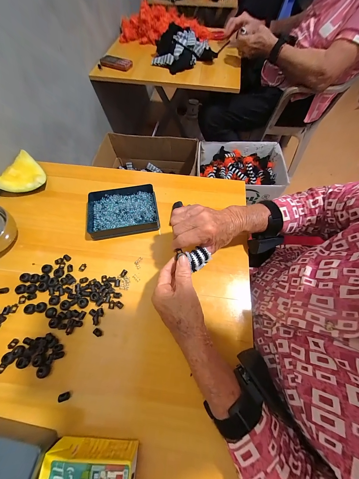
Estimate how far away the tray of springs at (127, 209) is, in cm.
40.5
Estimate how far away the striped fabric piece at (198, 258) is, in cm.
29.3
